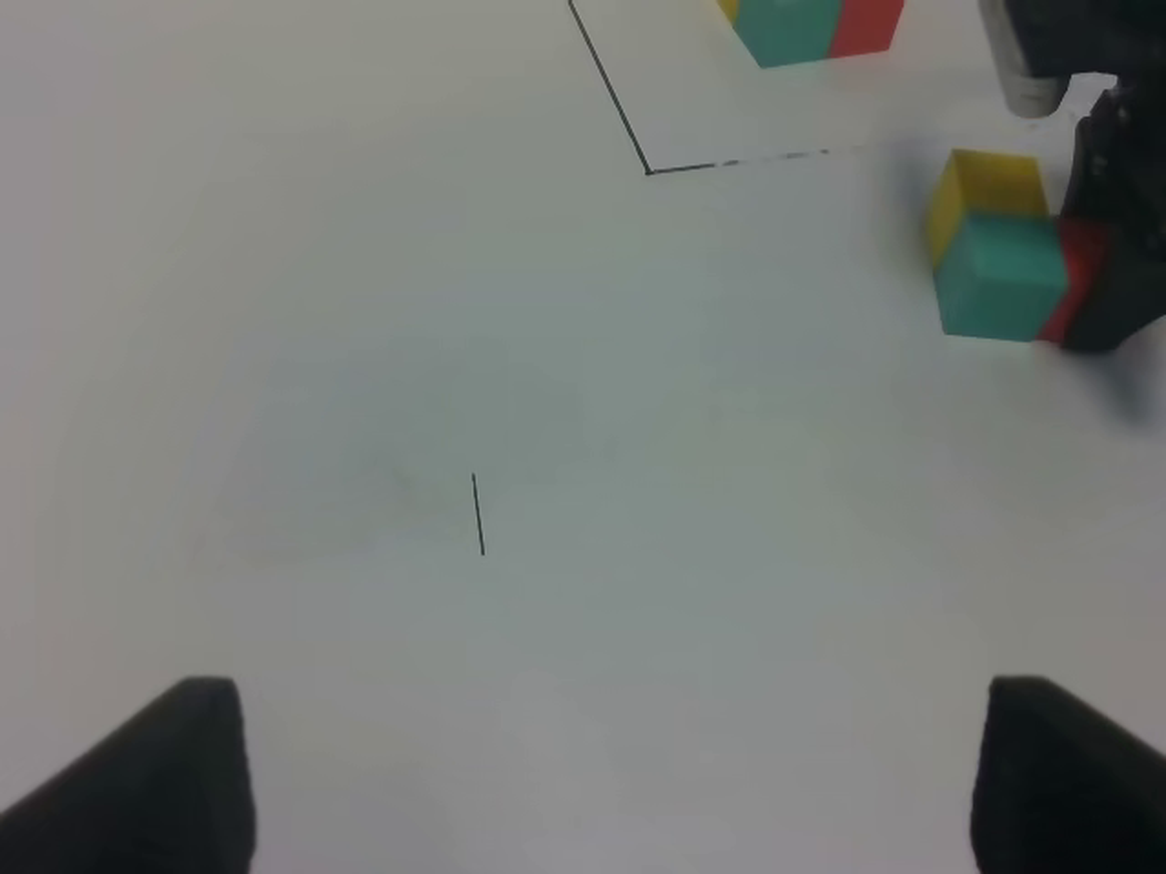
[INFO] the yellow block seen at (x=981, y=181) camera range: 19.3 inches
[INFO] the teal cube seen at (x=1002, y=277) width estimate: 2.2 inches
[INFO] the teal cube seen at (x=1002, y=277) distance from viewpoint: 18.2 inches
